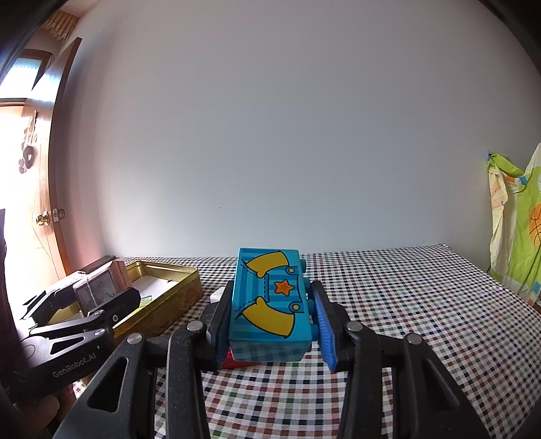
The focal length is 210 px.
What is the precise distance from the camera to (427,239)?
45.8 cm

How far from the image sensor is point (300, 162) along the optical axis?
0.47 metres

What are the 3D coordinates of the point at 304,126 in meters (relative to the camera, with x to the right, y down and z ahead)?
(0.073, -0.254, 0.449)

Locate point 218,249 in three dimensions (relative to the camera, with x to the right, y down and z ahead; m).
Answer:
(-0.146, 0.041, 0.552)

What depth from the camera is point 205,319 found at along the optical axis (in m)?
0.07

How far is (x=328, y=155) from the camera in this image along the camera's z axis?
458mm

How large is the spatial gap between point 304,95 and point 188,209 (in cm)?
42.4

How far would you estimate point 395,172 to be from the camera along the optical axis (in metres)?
0.44

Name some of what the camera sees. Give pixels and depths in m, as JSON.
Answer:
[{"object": "blue toy brick", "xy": [271, 297], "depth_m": 0.086}, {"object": "tin", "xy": [179, 270], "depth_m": 0.383}]

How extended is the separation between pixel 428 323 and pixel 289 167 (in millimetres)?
424

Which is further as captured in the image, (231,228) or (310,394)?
(231,228)

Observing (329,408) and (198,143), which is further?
(198,143)

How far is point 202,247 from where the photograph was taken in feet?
1.83

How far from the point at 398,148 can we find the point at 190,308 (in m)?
0.57

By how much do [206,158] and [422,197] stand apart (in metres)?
0.57

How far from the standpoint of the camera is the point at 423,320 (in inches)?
8.26

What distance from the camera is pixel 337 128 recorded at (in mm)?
438
